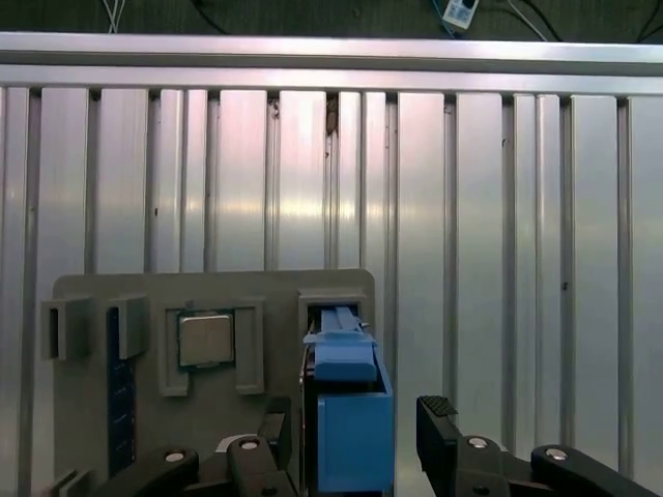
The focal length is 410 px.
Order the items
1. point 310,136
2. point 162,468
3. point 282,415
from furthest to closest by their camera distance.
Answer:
point 310,136 → point 282,415 → point 162,468

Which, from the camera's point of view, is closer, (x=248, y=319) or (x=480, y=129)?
(x=248, y=319)

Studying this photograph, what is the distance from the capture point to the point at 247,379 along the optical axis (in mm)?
255

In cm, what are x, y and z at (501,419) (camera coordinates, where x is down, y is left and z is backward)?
(11.2, -11.6, -27.4)

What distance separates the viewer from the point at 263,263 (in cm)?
27.2

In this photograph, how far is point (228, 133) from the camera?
0.905 ft

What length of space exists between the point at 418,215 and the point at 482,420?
144mm

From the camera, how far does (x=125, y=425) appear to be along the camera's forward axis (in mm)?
249

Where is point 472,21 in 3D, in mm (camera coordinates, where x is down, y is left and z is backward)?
(-649, -402, -1137)

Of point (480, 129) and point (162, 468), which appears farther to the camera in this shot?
point (480, 129)

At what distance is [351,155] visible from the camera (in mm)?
277

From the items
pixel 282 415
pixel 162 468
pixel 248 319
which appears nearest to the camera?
pixel 162 468

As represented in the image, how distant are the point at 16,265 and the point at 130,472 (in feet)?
0.789

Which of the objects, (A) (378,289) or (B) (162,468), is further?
(A) (378,289)

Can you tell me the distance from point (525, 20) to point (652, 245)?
3.715 ft

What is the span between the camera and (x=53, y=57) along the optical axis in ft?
0.900

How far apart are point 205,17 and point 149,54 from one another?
3.348 feet

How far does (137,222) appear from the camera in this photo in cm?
27.3

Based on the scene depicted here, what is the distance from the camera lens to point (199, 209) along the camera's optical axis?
0.899ft

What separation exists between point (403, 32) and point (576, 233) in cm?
104.0

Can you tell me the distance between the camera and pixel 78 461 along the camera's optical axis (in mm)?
259

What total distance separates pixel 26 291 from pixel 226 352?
0.143 m

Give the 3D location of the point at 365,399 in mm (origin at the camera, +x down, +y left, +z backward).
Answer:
(40, -10, -112)
